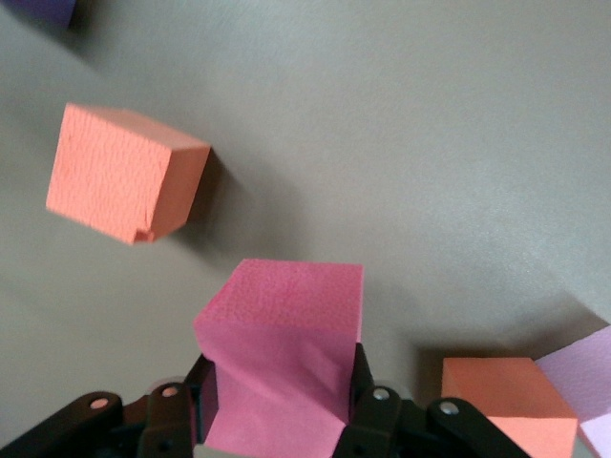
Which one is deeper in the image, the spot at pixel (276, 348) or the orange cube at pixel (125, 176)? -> the orange cube at pixel (125, 176)
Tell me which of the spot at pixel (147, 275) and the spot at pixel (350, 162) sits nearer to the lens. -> The spot at pixel (350, 162) is in front.
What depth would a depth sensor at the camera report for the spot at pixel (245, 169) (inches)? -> 9.8 inches.
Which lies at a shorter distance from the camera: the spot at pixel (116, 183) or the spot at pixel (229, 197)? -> Going with the spot at pixel (116, 183).
